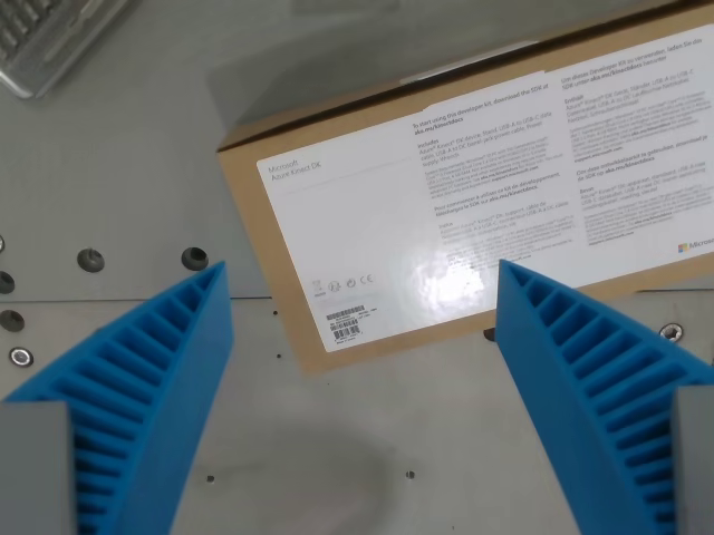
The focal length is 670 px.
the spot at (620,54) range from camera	34.8 cm
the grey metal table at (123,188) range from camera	43.9 cm
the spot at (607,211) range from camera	38.2 cm
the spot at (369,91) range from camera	37.7 cm
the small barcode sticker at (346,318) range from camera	40.9 cm
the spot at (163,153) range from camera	42.9 cm
